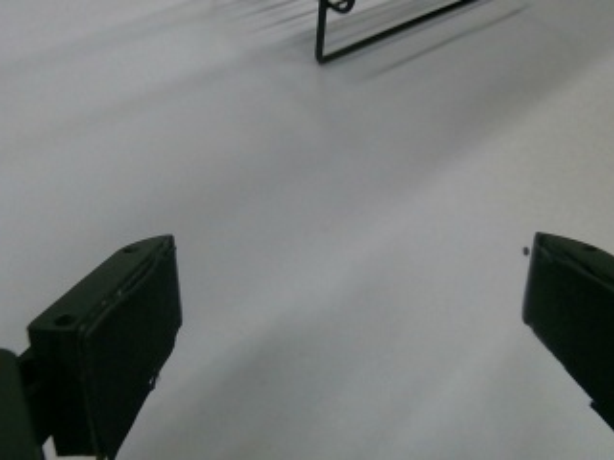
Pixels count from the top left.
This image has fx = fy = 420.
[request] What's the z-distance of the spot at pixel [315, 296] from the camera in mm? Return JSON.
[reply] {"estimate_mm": 151}
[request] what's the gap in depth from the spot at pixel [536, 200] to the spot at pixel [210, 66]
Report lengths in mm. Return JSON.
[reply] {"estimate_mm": 44}
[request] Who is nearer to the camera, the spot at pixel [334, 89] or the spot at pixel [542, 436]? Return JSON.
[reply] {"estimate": "spot at pixel [542, 436]"}
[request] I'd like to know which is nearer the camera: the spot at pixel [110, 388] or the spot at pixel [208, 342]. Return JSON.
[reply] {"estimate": "spot at pixel [110, 388]"}
